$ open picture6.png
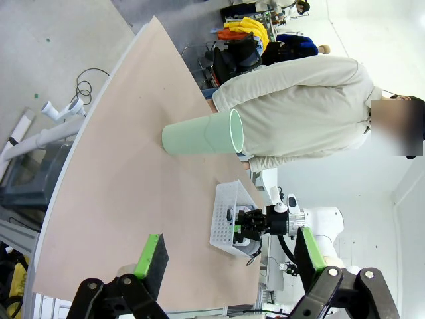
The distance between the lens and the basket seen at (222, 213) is 709mm.
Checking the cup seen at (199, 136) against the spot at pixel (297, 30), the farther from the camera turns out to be the spot at pixel (297, 30).
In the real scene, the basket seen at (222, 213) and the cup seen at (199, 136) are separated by 320mm, point to point.
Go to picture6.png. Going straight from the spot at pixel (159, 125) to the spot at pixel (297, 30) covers 5617mm.
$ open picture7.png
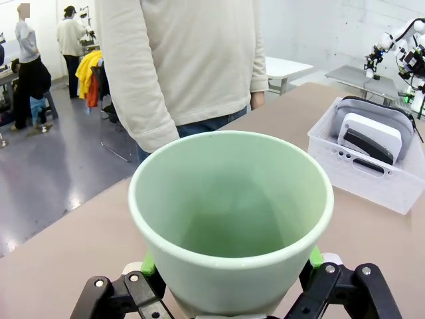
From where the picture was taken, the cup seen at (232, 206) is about 145mm away.
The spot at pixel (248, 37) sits 514mm from the camera.
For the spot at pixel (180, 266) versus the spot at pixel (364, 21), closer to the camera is the spot at pixel (180, 266).
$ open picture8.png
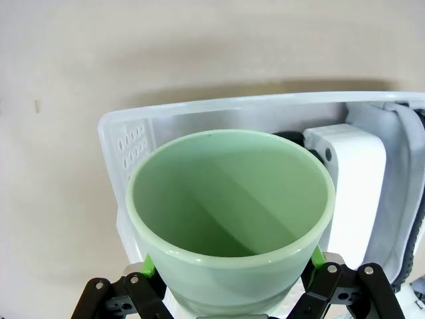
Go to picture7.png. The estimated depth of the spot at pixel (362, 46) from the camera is 2360mm.
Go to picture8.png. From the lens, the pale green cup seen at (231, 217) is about 149mm away.
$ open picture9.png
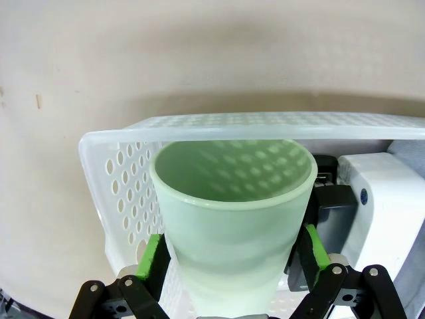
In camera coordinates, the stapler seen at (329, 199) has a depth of 133mm.
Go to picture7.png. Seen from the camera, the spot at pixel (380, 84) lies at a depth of 1616mm.
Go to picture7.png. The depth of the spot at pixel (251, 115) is 573mm.
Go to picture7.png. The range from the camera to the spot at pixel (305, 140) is 475mm.
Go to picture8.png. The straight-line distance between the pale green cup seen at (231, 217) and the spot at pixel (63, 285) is 287mm.
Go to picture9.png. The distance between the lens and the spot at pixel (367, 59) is 141mm.
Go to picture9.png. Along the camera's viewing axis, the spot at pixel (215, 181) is 134mm out.
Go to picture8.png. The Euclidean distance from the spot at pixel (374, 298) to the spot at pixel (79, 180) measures 248mm.
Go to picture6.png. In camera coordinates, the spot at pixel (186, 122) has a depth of 488mm.
